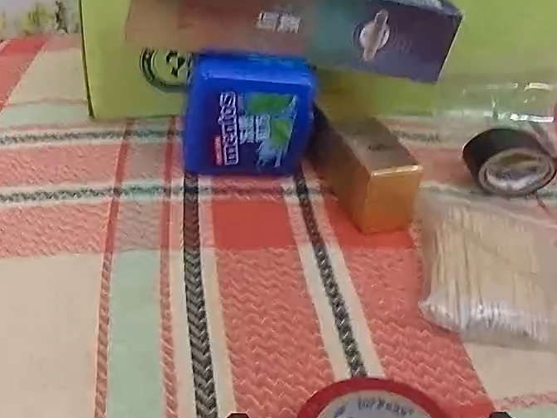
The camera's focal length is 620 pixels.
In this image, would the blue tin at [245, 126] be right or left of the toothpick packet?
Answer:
left
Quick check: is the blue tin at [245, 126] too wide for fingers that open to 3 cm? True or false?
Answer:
true
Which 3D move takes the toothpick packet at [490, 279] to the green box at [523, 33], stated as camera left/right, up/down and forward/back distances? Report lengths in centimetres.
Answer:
right 4.0 cm, up 13.5 cm, forward 8.7 cm
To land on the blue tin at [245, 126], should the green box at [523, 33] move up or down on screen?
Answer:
down
